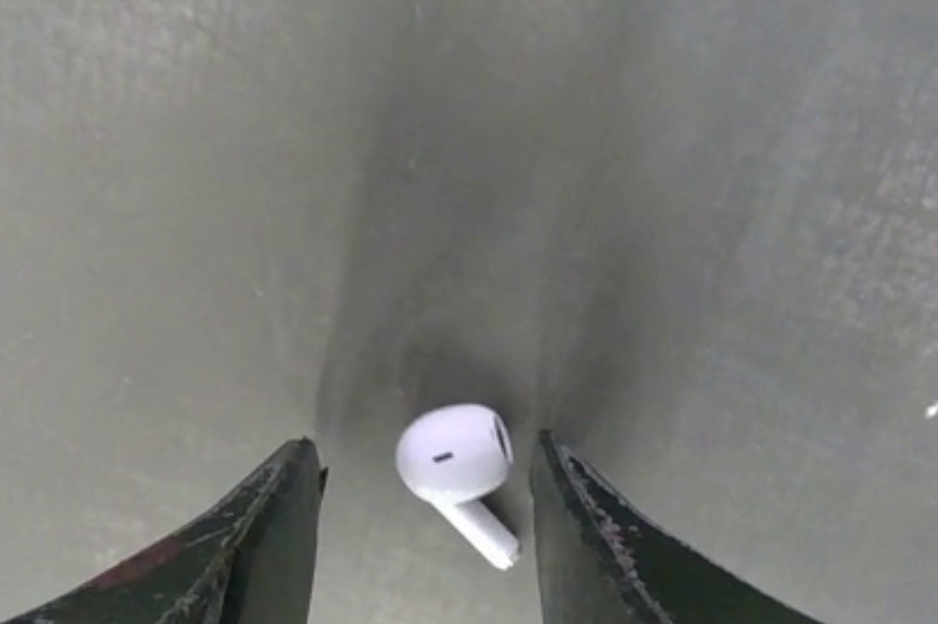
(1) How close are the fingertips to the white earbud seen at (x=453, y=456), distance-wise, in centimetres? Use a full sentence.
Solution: Measured at the fingertips, my distance to the white earbud seen at (x=453, y=456) is 0.9 cm.
